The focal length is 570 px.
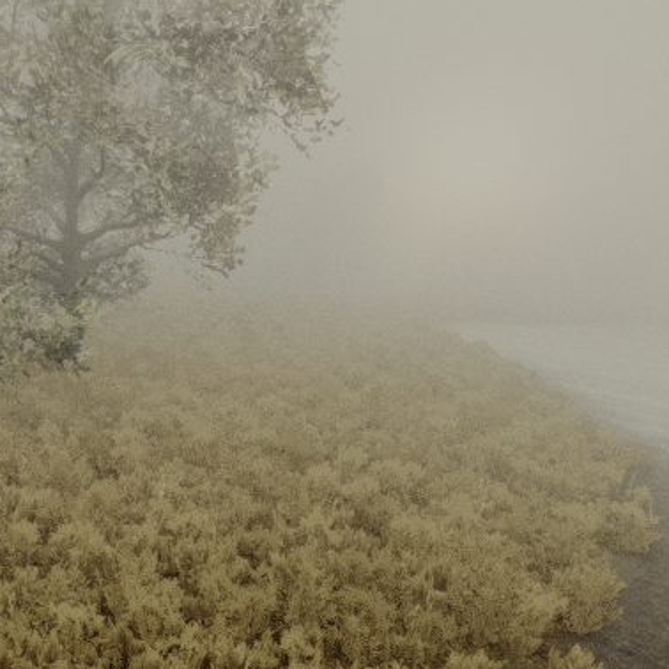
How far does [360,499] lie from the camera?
843cm

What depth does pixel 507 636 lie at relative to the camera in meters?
6.11

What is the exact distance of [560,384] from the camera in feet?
72.7

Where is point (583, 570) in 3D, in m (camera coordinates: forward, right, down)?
(7.88, 3.15, 3.09)

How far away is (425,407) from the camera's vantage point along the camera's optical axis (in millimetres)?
13670

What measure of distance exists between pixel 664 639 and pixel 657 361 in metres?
30.1

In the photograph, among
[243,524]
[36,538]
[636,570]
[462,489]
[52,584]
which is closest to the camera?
[52,584]

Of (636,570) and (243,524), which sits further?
(636,570)

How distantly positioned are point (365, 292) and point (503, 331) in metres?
16.8

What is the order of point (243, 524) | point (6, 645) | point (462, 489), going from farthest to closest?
point (462, 489)
point (243, 524)
point (6, 645)

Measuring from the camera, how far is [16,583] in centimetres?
533

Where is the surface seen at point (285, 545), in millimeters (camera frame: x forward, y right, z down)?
(7229, -659, 2739)

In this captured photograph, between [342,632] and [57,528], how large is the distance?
3.65 m

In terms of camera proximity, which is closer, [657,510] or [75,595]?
[75,595]

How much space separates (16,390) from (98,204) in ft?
42.3

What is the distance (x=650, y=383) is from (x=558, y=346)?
33.4ft

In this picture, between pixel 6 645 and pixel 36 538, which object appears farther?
pixel 36 538

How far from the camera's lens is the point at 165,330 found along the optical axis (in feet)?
67.7

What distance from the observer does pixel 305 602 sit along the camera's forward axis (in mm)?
5824

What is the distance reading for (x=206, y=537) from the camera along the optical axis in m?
6.72

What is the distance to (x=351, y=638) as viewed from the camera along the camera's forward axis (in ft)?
18.1

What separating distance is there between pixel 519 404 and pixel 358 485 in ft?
29.8
